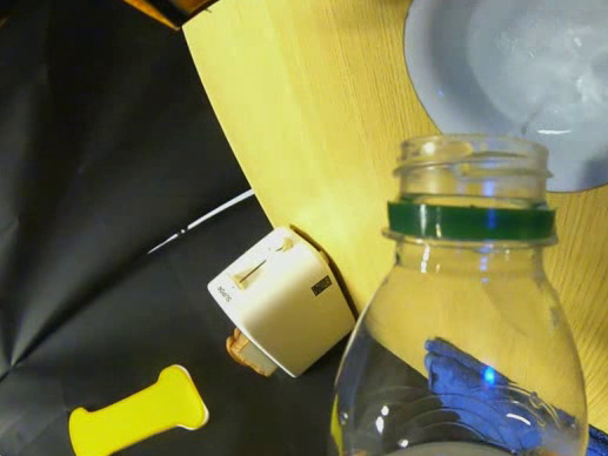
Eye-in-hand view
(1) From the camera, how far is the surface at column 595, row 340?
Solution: 17cm
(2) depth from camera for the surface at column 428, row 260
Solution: 7cm
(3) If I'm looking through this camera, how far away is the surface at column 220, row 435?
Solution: 47cm
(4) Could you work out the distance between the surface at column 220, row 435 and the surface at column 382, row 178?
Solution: 47cm
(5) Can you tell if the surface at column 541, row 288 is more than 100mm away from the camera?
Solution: no
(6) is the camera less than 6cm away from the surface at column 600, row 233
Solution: no
